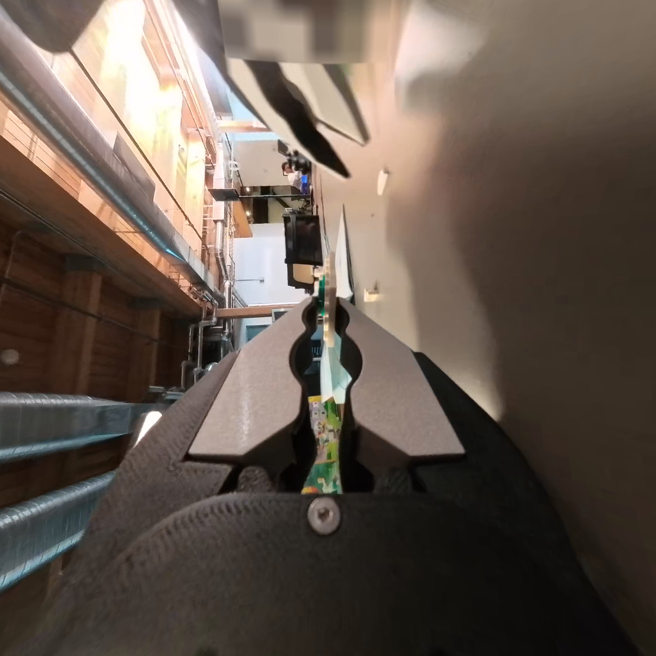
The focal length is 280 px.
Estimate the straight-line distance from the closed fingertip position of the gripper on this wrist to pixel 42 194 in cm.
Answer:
324.1

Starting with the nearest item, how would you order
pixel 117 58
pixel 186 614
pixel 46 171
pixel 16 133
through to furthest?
pixel 186 614 < pixel 16 133 < pixel 46 171 < pixel 117 58

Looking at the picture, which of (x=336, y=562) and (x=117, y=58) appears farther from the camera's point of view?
(x=117, y=58)

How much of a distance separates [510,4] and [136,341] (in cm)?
495.2

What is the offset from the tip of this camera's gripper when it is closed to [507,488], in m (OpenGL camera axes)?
(0.038, -0.049, 0.094)

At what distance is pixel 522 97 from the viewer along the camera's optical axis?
67 mm

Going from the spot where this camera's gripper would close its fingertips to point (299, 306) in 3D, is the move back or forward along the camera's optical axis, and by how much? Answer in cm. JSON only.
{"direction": "back", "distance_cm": 2.9}

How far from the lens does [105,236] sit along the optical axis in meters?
2.852

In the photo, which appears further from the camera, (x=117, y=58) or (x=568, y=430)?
(x=117, y=58)

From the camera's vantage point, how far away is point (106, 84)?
11.820 ft

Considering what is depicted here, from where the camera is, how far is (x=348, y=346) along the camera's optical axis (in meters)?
0.104

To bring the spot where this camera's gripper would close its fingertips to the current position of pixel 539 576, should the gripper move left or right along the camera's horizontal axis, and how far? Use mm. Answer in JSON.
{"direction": "right", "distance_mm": 33}

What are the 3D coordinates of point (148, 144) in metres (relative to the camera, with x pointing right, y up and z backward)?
(-2.962, 3.024, -4.541)

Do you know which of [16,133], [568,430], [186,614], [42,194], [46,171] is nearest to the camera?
[186,614]

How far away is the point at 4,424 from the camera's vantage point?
1782mm

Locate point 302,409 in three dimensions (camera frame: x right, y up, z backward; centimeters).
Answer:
(-0.7, -2.2, -7.5)

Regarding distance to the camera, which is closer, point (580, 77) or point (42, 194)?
point (580, 77)

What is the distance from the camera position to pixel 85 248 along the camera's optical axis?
2.871 m

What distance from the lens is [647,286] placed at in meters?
0.045

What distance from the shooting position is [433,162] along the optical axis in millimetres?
112

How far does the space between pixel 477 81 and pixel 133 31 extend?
248.54 inches

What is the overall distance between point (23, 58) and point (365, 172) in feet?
9.830

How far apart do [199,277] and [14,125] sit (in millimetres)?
2454

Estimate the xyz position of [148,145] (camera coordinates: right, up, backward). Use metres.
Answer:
(-2.962, 3.018, -4.541)

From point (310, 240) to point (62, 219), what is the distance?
7.306 feet

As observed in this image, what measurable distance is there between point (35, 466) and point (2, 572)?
3.778 ft

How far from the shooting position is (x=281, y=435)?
0.068 m
